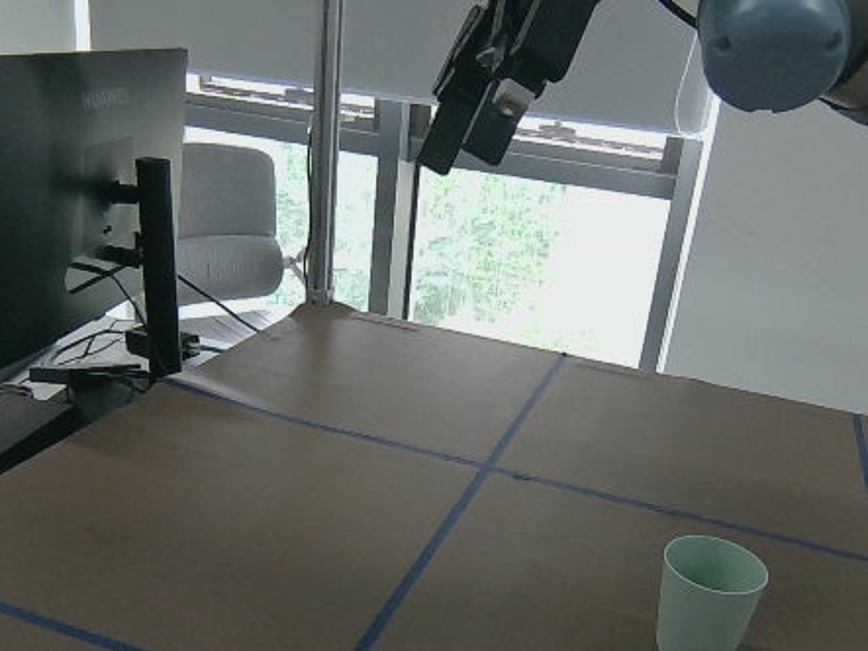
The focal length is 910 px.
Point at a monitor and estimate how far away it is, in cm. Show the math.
Location: (49, 128)
Edges: (61, 53), (73, 329)
Size in pixels = √((73 − 61)² + (329 − 53)²) = 276 px
Real size ≈ 30.0 cm
Distance = focal length × real size ÷ size in pixels = 910 × 30.0 ÷ 276 = 98.9 cm
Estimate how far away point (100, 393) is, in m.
1.092
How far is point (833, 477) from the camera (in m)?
1.029
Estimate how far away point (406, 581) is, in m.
0.759
